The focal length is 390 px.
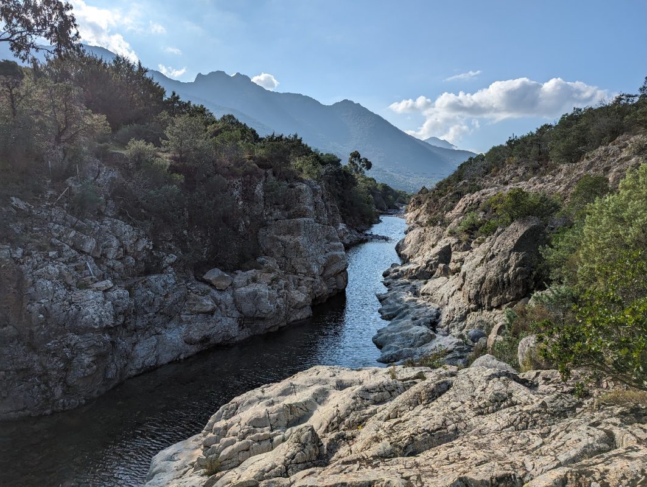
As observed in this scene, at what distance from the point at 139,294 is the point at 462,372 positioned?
27724 mm

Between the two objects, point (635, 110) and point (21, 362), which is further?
point (635, 110)

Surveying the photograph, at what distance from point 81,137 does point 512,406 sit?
1688 inches

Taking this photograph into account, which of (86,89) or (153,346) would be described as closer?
(153,346)

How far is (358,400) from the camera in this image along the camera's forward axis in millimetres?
18594

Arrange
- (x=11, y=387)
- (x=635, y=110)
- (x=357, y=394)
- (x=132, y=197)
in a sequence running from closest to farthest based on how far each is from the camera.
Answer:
(x=357, y=394)
(x=11, y=387)
(x=132, y=197)
(x=635, y=110)

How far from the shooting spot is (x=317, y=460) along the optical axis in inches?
615

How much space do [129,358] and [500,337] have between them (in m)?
29.9

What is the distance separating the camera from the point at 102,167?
1473 inches

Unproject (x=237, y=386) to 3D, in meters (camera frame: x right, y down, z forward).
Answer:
(-6.88, 11.41, 30.75)

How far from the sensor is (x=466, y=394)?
1539 cm

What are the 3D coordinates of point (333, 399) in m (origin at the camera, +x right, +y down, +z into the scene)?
(0.56, 8.45, 20.98)

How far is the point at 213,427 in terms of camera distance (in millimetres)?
23094

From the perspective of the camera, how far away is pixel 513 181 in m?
73.5

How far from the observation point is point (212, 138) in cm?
5512

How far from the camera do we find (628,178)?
975 inches

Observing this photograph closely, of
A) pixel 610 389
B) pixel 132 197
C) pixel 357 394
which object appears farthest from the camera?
pixel 132 197

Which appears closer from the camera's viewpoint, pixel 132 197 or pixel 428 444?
pixel 428 444

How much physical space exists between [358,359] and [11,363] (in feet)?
87.1

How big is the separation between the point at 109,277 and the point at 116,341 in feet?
17.6

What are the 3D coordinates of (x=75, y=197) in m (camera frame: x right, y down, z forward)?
(-20.92, -3.88, 32.62)

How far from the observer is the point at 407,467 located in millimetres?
12438

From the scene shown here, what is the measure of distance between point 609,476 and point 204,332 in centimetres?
3342
